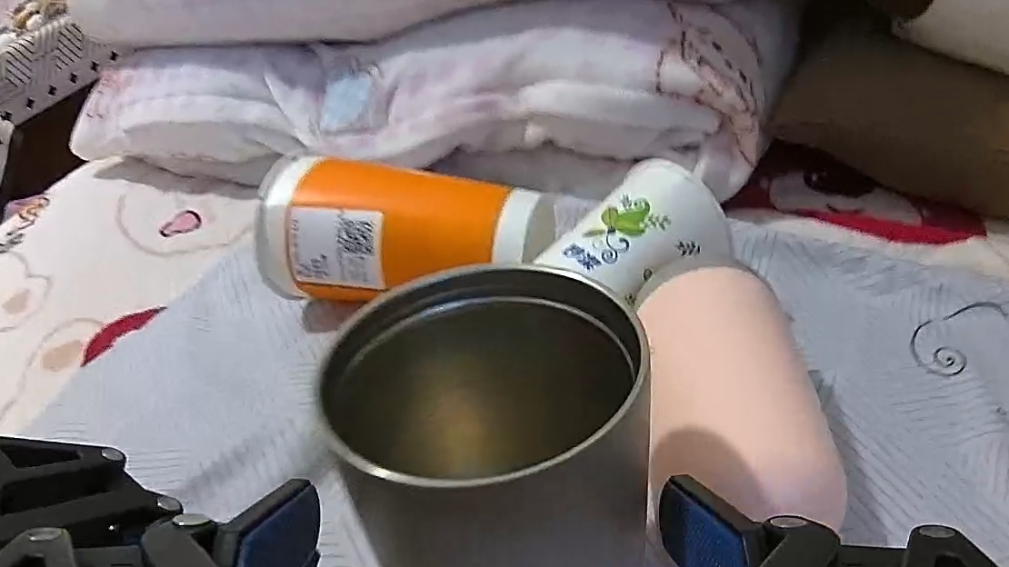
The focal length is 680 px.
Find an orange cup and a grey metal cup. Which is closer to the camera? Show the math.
Orange cup: at (340, 228), depth ≈ 31.5 cm
Grey metal cup: at (482, 401), depth ≈ 16.5 cm
Comparison: 16.5 < 31.5
Closer: grey metal cup
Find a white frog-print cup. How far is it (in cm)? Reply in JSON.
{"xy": [658, 220], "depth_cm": 27.6}
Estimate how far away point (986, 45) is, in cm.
32.0
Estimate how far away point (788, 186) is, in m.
0.457
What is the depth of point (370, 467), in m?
0.120
